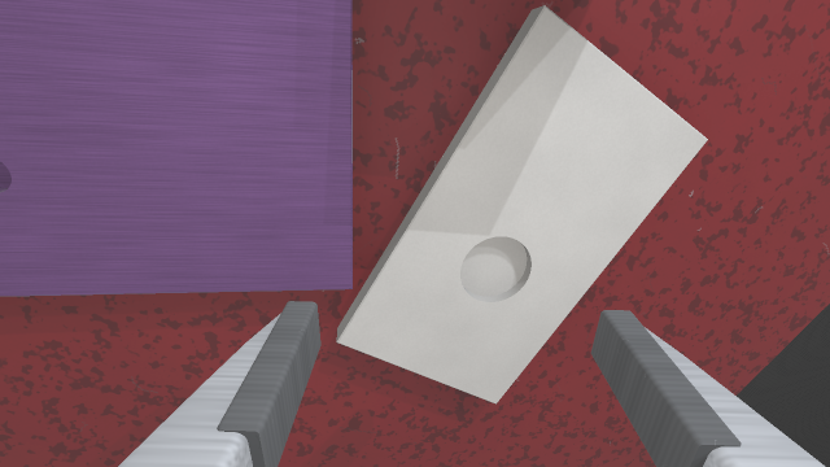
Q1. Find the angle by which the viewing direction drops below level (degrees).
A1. 67 degrees

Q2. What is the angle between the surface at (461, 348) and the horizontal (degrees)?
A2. 0 degrees

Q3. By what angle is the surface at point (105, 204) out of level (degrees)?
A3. 0 degrees

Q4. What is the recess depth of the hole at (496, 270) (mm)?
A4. 4 millimetres

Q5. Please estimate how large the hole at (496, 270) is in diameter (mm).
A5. 25 millimetres

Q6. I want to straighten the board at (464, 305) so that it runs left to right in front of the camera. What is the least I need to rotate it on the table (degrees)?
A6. 59 degrees

